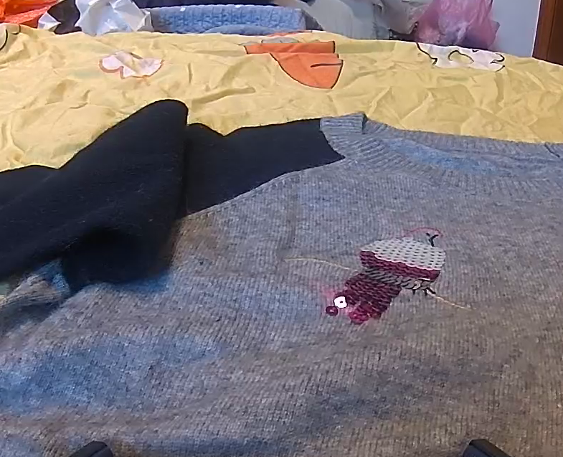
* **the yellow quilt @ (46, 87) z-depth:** 43.2 centimeters
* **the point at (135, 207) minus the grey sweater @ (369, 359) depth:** 4.1 centimeters
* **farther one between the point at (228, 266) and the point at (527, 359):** the point at (228, 266)
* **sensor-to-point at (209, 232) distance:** 23.3 centimeters
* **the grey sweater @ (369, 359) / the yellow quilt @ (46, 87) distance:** 39.3 centimeters
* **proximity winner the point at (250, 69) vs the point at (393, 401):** the point at (393, 401)
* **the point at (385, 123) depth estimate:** 36.6 centimeters
